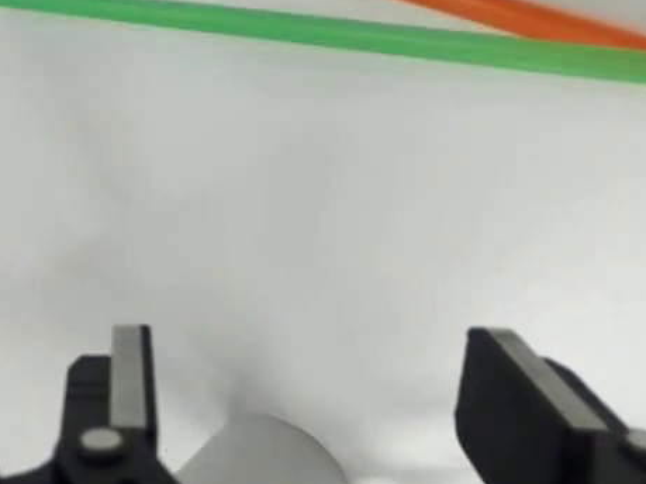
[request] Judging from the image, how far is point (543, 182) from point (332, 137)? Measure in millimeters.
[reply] 64 mm.
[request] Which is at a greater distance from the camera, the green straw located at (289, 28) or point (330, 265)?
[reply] Point (330, 265).
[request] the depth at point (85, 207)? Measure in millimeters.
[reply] 398 mm.
